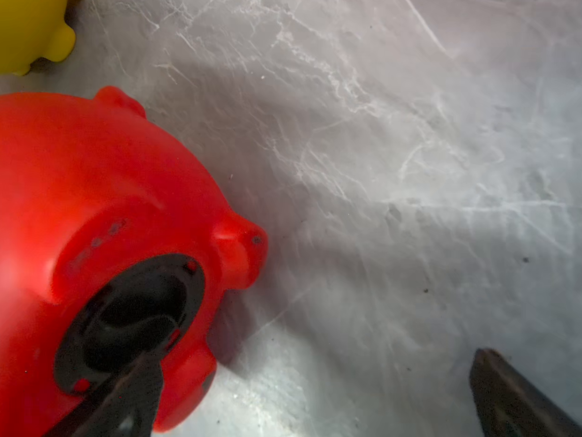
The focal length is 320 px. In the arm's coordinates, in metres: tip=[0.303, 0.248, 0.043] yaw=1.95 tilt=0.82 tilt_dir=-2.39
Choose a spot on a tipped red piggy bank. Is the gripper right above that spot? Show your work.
Tipped red piggy bank: at (19, 214)
Spot straight below the gripper: (346, 350)
Gap right in the picture: about -0.050 m
Gap up in the picture: about 0.035 m
Picture right, in the arm's axes = (cos(yaw), sin(yaw)) = (cos(1.95), sin(1.95)) = (-0.370, 0.929)
Picture up, in the arm's axes = (-sin(yaw), cos(yaw)) = (-0.929, -0.370)
Move = gap right * picture right + gap up * picture up = -0.050 * (-0.370, 0.929) + 0.035 * (-0.929, -0.370) = (-0.014, -0.059) m
Target = tip + move = (0.303, 0.248) + (-0.014, -0.059) = (0.289, 0.189) m
Distance to move = sqrt((-0.014)^2 + (-0.059)^2) = 0.061 m
Lined up (within 0.02 m)? 0.061 >= 0.02, so no
